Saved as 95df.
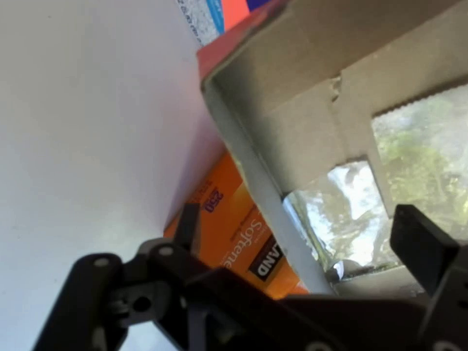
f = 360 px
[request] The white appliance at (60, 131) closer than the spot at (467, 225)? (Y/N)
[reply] N
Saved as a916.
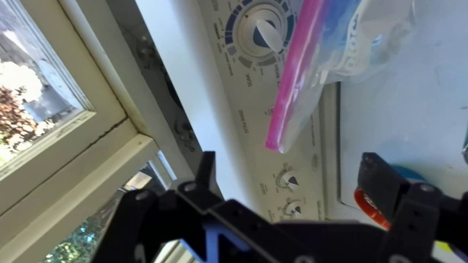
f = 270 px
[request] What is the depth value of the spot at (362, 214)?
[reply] 59.8 cm
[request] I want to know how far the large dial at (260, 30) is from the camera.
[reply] 30.9 cm
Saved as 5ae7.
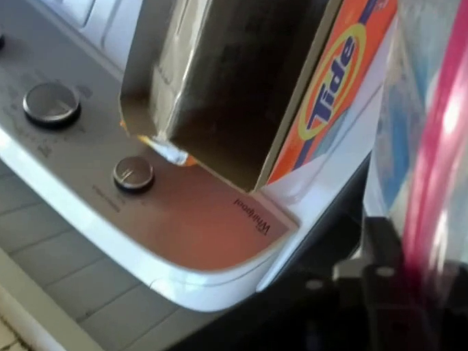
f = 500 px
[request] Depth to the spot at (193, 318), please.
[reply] 94.0 cm
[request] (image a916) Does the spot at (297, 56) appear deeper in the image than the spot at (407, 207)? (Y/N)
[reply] Y
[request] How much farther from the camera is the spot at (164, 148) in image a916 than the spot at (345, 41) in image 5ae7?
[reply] 14.0 cm
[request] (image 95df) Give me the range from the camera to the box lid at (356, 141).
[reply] 16.6 cm
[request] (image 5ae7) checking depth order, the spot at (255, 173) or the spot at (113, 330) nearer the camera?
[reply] The spot at (255, 173)
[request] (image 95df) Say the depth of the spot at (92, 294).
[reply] 9.2 cm
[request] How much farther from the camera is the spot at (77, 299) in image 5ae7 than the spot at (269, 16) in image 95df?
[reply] 75.2 cm
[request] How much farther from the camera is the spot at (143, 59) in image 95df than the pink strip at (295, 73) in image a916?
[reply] 6.3 cm
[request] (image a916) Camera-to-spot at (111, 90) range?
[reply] 53.8 cm
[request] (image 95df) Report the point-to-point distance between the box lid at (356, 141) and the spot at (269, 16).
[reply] 7.7 cm
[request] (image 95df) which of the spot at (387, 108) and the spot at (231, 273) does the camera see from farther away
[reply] The spot at (387, 108)
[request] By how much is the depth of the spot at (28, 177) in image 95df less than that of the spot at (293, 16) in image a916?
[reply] 9.5 cm
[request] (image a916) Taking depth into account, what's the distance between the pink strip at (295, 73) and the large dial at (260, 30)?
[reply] 12.4 cm
